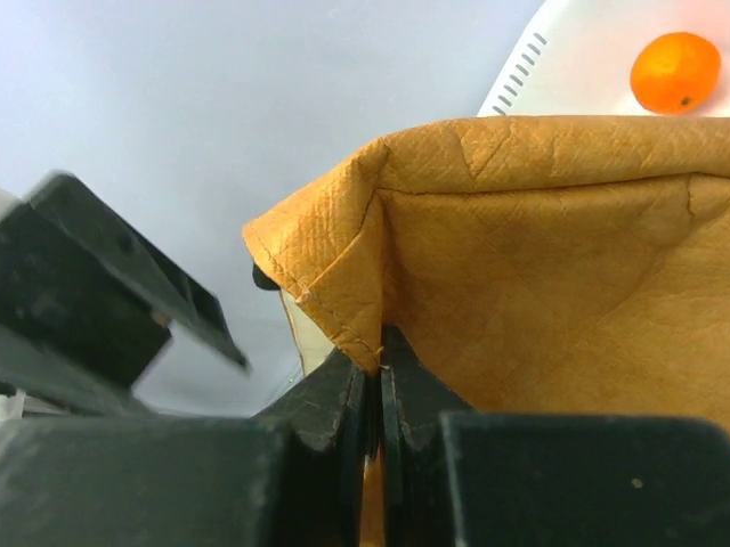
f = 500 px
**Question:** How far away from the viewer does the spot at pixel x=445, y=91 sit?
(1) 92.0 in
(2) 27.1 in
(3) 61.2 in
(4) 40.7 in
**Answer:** (2) 27.1 in

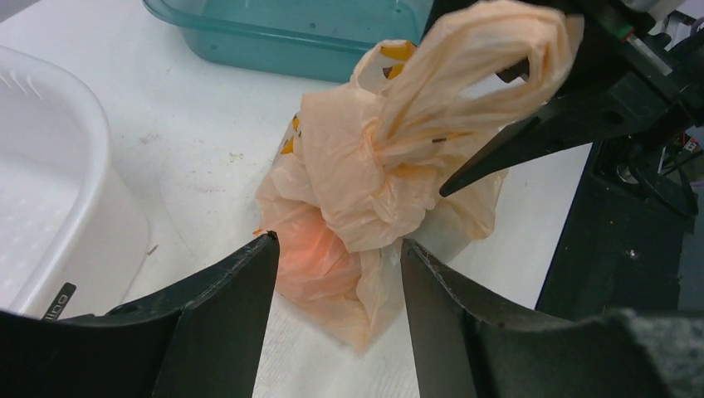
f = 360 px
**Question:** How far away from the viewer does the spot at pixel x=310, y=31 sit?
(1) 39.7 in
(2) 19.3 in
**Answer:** (2) 19.3 in

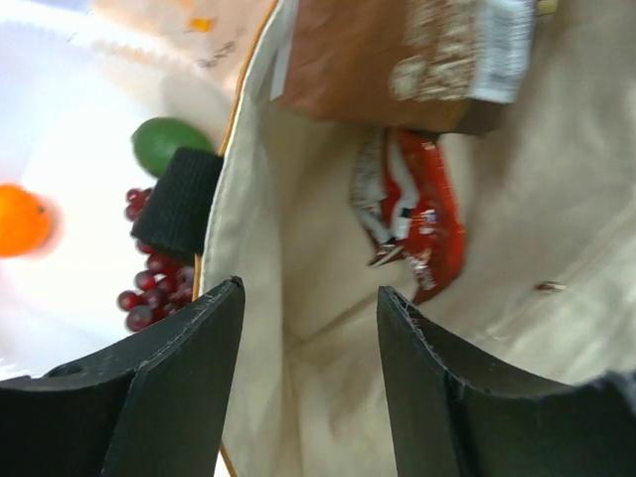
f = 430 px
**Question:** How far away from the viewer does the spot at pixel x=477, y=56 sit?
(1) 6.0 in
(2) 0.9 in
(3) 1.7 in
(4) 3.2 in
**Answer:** (1) 6.0 in

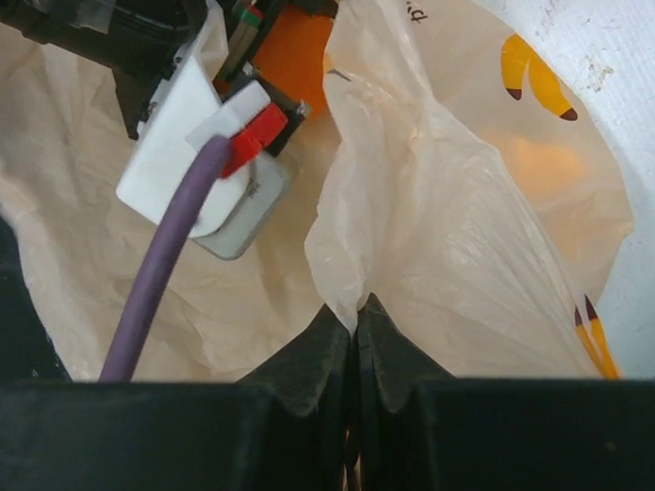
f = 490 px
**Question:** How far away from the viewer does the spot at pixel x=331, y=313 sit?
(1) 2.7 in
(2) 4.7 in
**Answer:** (2) 4.7 in

